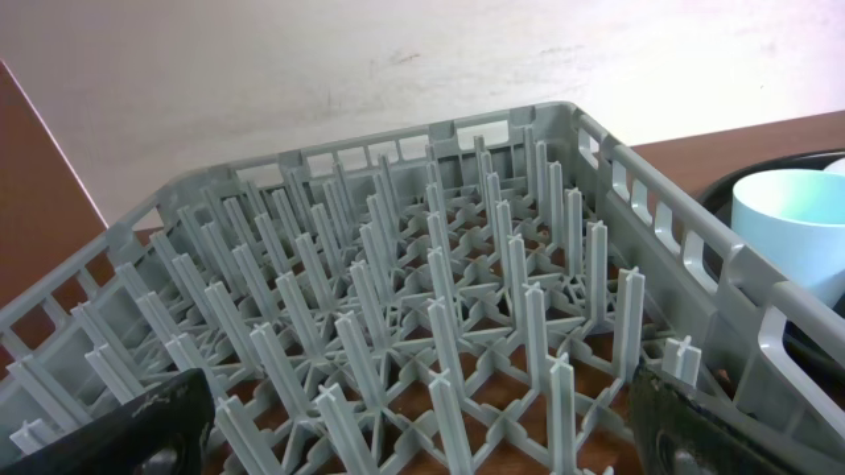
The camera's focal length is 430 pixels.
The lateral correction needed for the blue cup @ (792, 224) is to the right.
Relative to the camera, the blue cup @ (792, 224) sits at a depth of 0.25 meters.
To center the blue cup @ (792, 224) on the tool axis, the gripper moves 0.22 meters to the right and 0.03 meters down.
